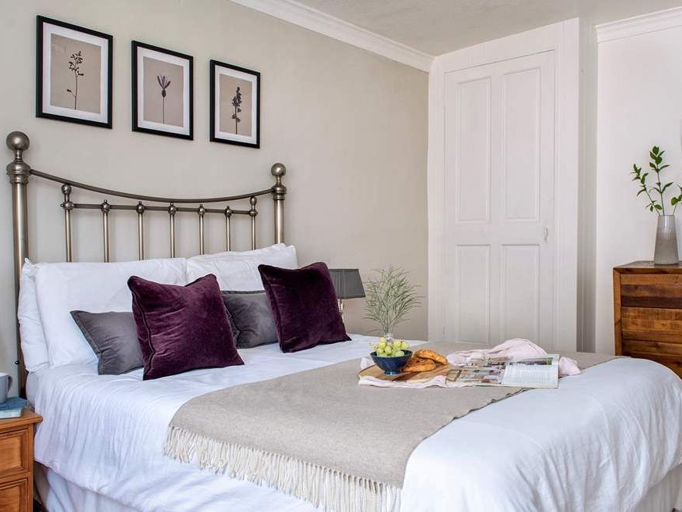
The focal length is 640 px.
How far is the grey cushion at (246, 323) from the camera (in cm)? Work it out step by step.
Edges: (243, 291), (259, 346)
True span ≈ 26.5 cm
Span in the image = √((259 - 243)² + (346 - 291)²) = 57 px
Distance = focal length · true span / span in the image = 640 · 26.5 / 57 = 297.5 cm
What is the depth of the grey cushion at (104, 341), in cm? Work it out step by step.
Edges: (71, 312), (142, 367)
True span ≈ 33.9 cm
Span in the image = √((142 - 71)² + (367 - 312)²) = 90 px
Distance = focal length · true span / span in the image = 640 · 33.9 / 90 = 241.1 cm
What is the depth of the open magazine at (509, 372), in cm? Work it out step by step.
Edges: (447, 373), (558, 371)
True span ≈ 36.9 cm
Span in the image = √((558 - 447)² + (373 - 371)²) = 111 px
Distance = focal length · true span / span in the image = 640 · 36.9 / 111 = 212.8 cm
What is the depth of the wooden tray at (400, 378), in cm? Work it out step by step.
Edges: (358, 373), (447, 373)
True span ≈ 29.7 cm
Span in the image = 447 - 358 = 89 px
Distance = focal length · true span / span in the image = 640 · 29.7 / 89 = 213.6 cm
